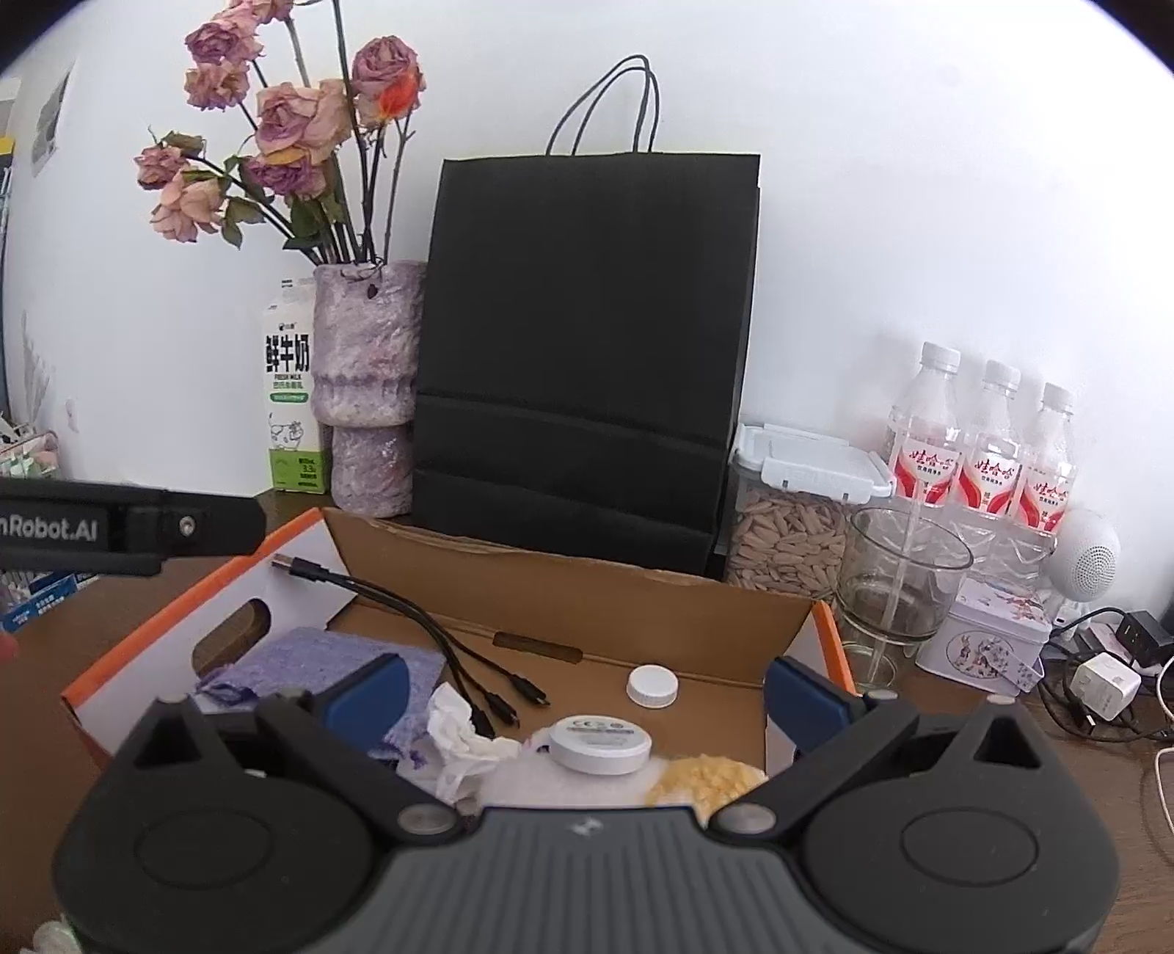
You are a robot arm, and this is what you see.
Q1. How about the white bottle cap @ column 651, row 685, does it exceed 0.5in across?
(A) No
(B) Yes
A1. B

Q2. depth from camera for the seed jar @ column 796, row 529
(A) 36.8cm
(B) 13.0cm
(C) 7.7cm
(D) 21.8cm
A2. A

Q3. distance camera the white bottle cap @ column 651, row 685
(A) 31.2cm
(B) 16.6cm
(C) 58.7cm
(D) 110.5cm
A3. A

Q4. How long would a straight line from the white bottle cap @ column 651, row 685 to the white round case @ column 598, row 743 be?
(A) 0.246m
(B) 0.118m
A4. B

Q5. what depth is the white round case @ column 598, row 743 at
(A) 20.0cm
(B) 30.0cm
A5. A

